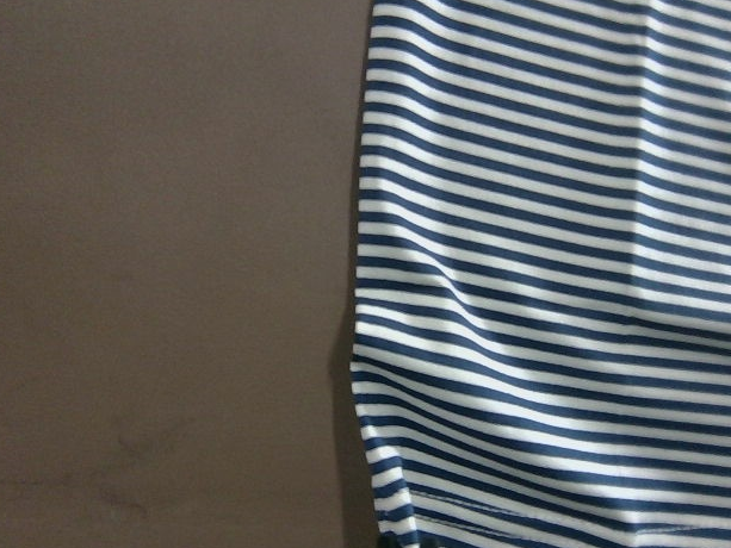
Input: What is the distance between pixel (346, 494) and pixel (48, 199), measured point to point, in inches? A rough figure will do. Leave out the unit.
Output: 5
Input: If I'm looking through this camera, how far away is pixel (346, 494), in inches? A rough figure will do. Leave out the unit.
Output: 6
Input: Say whether pixel (48, 199) is located less than 5 inches from the camera that shot this. Write 1 for yes and 0 for no.
Output: 0
Input: Depth to pixel (208, 487), please. Answer in inches. A rough figure will do. Leave out the unit.
Output: 6
